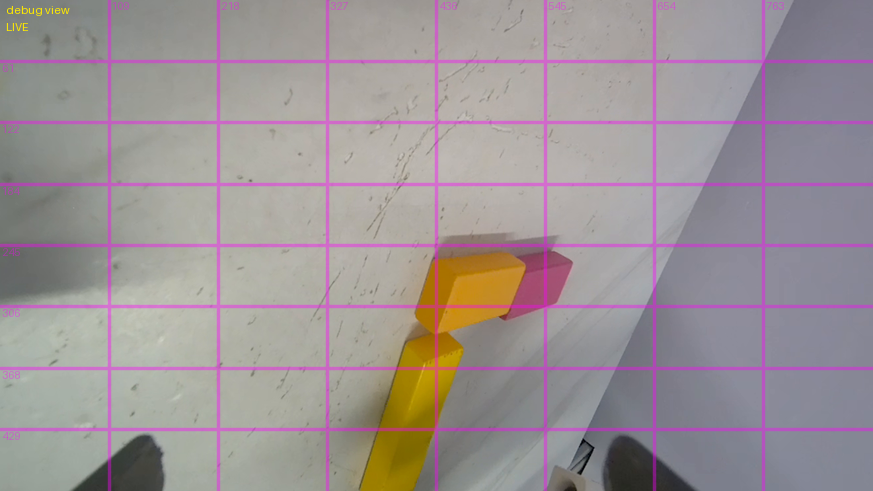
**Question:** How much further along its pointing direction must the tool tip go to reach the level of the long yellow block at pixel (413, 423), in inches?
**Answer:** Approx. 3.5 inches

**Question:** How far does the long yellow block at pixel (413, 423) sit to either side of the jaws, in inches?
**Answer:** Right 0.5 inches

